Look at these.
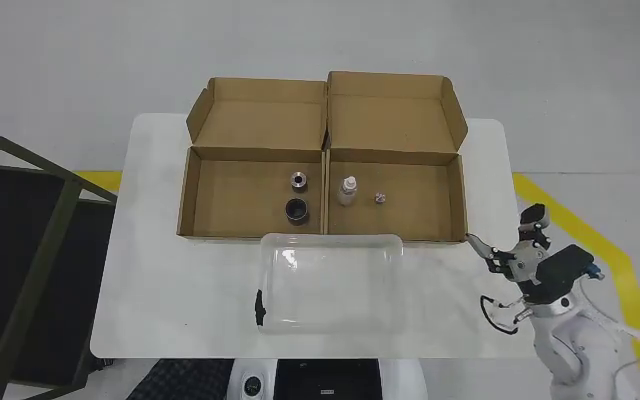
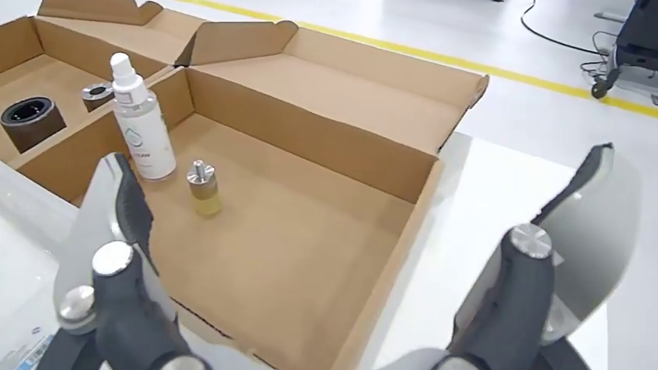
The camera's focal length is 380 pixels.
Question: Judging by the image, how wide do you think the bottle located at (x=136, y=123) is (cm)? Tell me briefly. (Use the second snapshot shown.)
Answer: I'd say 4.0cm.

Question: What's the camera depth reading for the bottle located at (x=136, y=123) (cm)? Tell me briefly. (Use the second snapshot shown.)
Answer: Roughly 35.0cm from the viewpoint.

